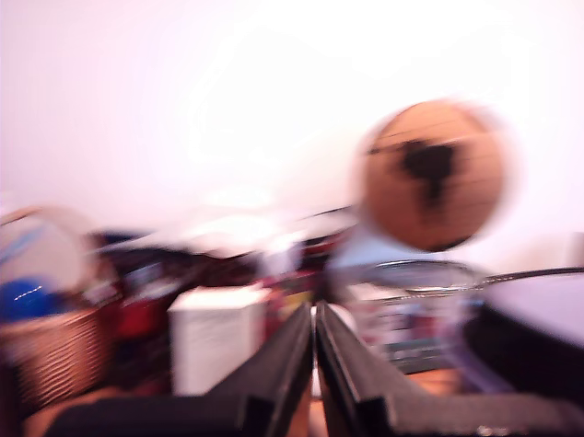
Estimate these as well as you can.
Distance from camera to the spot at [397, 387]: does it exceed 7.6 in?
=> no
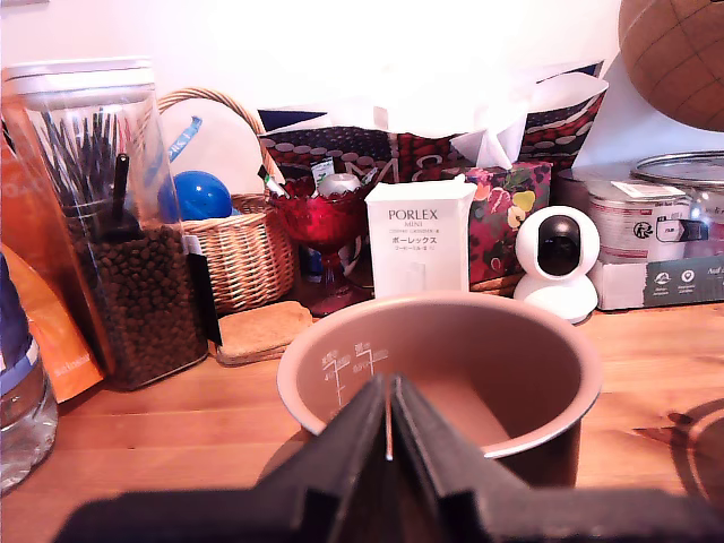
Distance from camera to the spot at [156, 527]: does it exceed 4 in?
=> no
